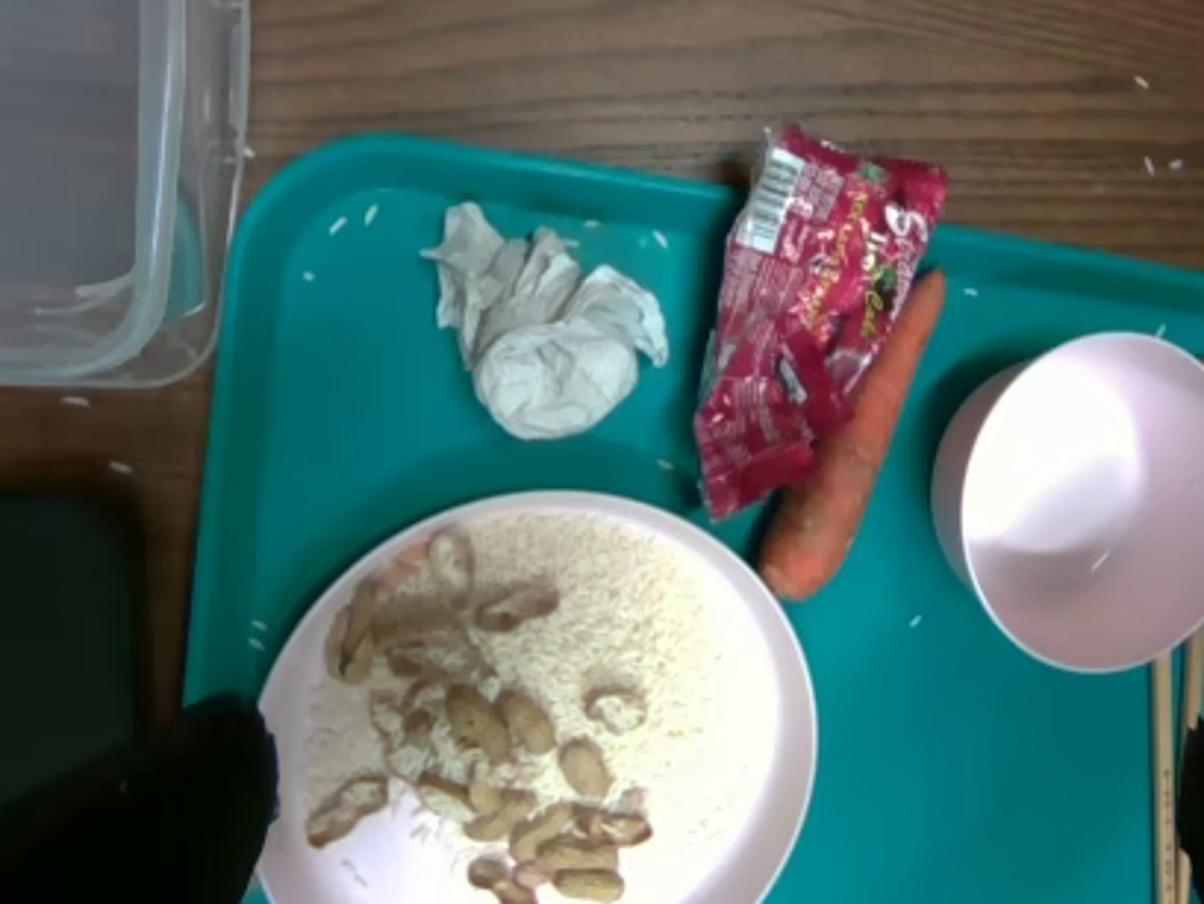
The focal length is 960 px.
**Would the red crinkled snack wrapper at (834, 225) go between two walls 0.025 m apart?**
Nope.

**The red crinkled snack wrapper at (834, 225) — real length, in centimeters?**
Around 12.8 cm.

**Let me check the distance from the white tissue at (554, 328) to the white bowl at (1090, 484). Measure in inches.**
Around 8.7 in.

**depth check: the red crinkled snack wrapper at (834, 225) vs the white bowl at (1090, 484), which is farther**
The white bowl.

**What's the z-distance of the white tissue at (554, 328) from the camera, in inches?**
Around 11.7 in.

